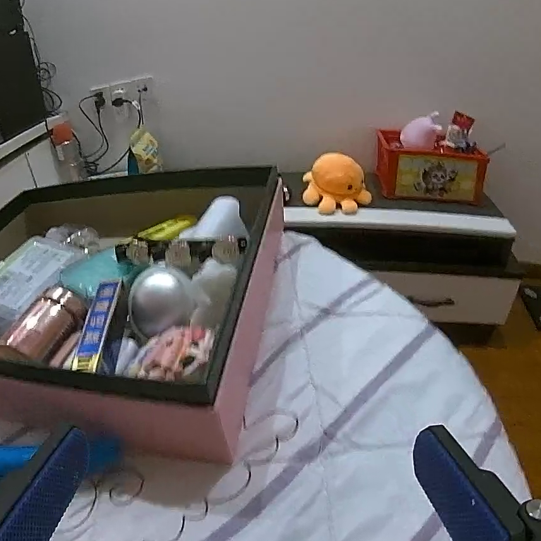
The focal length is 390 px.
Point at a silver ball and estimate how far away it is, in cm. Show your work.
Position in the image: (162, 303)
Endpoints: (129, 305), (193, 295)
Span in the image = sqrt((193 - 129)**2 + (305 - 295)**2) = 65 px
Actual span ~ 3.7 cm
Distance = focal length * actual span / span in the image = 390 * 3.7 / 65 = 22.2 cm
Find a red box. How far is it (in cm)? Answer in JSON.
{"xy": [440, 174], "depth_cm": 97.5}
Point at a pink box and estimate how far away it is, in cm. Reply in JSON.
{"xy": [169, 419], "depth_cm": 15.7}
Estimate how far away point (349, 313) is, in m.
0.24
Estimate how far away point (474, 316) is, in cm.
105.8
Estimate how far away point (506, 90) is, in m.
0.91
